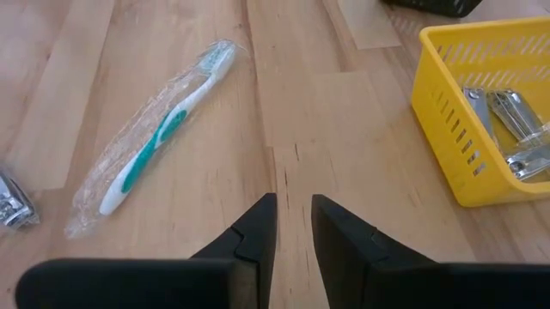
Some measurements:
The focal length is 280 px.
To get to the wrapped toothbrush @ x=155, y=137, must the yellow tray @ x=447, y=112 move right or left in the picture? left
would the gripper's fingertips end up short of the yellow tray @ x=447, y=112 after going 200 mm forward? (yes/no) no
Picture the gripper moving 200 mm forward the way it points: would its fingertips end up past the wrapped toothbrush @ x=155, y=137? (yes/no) yes
